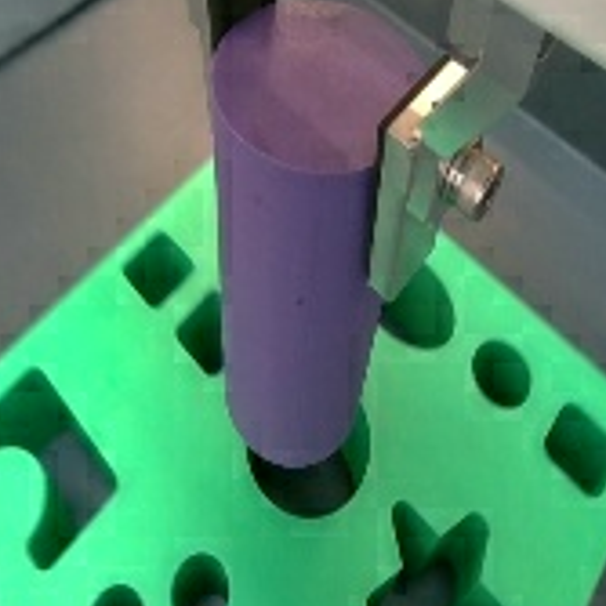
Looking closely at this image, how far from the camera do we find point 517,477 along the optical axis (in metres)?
0.233

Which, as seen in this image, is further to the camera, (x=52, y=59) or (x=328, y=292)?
(x=52, y=59)

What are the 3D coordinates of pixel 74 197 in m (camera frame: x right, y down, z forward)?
(-0.142, -0.049, 0.345)

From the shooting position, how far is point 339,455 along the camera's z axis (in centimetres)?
28.0

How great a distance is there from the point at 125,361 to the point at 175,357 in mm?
22

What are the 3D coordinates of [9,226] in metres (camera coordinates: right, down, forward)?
(-0.177, -0.034, 0.332)

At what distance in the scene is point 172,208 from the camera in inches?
11.08

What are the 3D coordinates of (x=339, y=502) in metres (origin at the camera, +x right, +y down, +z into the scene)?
(0.017, 0.072, 0.271)

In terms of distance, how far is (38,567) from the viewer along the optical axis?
209 millimetres

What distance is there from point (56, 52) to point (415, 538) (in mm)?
349

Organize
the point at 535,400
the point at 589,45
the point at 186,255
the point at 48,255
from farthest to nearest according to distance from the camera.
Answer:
the point at 48,255 > the point at 186,255 > the point at 535,400 > the point at 589,45

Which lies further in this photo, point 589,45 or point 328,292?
point 328,292

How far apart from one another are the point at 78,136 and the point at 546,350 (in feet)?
0.974

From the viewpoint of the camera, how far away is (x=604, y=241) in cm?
35.4

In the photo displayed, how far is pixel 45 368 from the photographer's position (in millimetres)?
240

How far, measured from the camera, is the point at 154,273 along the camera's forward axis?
0.935 feet

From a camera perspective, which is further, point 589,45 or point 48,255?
point 48,255

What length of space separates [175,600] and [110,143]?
0.783 ft

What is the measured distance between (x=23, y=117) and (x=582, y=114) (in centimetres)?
36.8

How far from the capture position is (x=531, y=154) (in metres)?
0.382

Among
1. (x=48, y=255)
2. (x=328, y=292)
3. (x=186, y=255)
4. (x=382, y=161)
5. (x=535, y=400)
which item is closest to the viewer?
(x=382, y=161)

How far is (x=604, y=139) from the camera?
368mm

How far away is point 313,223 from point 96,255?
24.0cm
